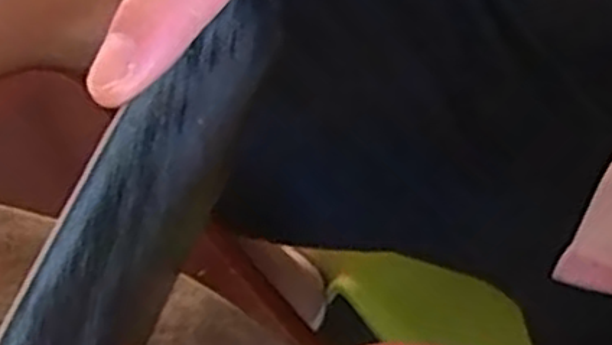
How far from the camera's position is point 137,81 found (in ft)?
0.59

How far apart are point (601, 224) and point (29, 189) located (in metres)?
0.21

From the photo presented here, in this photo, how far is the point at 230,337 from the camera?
24.8cm

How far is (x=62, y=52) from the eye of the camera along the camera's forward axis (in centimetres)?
35.2

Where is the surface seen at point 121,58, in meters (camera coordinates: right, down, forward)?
(-0.039, -0.024, 0.181)

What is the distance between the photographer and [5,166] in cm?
33.3

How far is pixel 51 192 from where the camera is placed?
13.28 inches

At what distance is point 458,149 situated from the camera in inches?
15.92

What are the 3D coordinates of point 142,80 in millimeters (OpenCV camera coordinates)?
(-34, -19, 182)

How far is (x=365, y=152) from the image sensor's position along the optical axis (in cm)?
42.7

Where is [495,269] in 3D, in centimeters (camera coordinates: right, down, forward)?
(9.1, 4.8, 43.3)

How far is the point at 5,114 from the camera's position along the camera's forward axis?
0.34 metres

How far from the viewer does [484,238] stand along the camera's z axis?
1.402 ft
